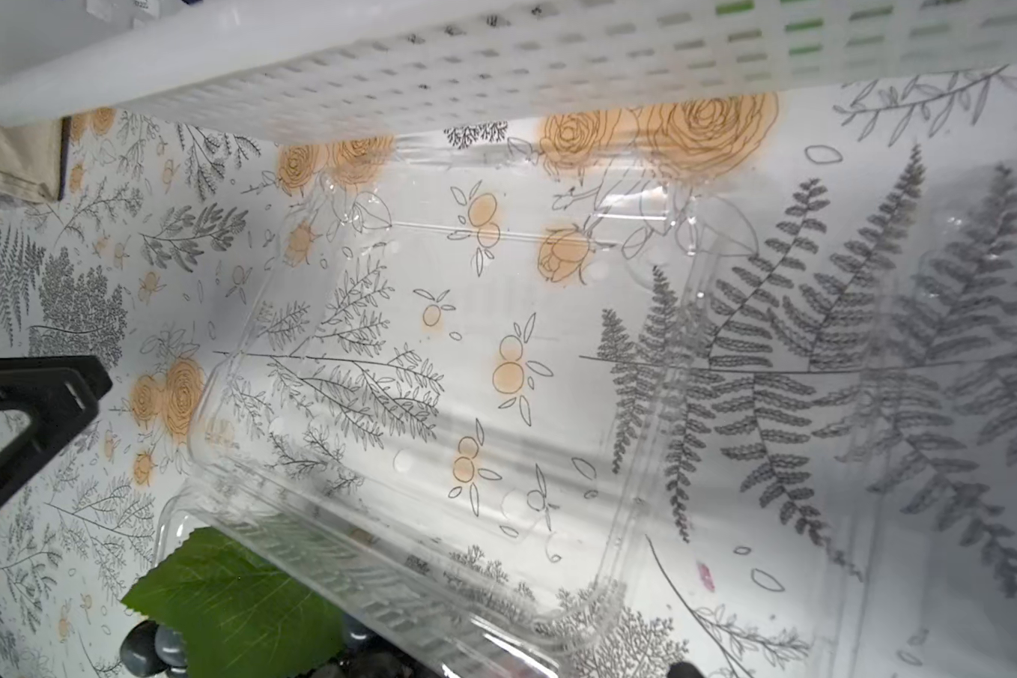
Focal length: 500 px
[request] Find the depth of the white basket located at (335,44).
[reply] ~8.3 cm
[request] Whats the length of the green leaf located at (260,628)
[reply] ~6.1 cm
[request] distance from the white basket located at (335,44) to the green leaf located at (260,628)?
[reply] ~16.0 cm
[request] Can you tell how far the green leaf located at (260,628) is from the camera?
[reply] ~16.8 cm
